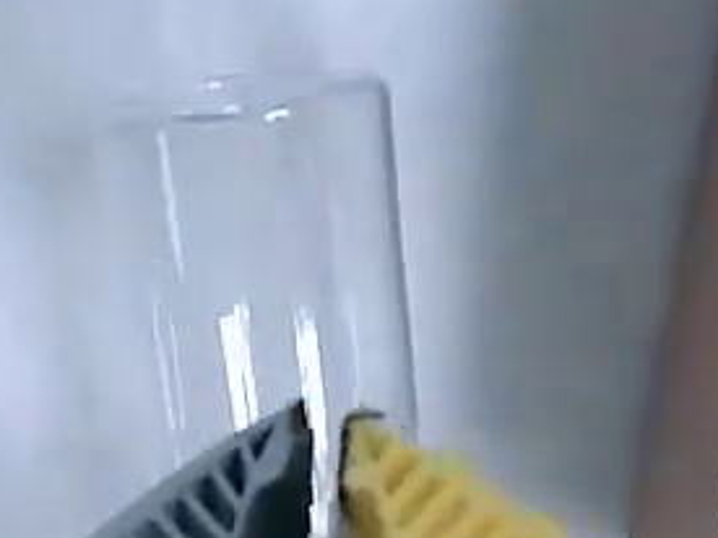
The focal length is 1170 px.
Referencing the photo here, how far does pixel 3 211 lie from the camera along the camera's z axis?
195 mm

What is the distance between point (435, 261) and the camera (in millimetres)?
192

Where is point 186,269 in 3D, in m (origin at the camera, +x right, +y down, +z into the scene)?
(-0.029, 0.000, 0.195)

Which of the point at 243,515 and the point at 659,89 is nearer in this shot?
the point at 243,515

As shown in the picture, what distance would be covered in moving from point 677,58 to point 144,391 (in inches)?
4.06

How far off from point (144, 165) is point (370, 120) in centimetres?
3.7

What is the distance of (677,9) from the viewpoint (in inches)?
7.15

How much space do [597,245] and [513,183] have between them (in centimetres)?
1.7

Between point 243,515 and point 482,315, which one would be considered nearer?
point 243,515

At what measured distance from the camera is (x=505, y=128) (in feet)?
0.614

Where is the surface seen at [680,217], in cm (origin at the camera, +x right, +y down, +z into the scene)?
(5.2, -0.8, 18.8)

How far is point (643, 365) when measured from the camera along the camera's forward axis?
19.4 cm

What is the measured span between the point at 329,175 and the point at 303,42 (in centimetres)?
2.1

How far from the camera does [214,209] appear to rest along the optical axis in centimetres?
19.3

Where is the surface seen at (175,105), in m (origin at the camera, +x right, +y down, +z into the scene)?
(-0.029, -0.026, 0.190)

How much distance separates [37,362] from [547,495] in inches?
3.51

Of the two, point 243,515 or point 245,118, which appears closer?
point 243,515

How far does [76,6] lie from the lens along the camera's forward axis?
0.188 meters

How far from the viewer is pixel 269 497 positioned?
11.4 cm

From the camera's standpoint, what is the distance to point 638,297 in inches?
7.53
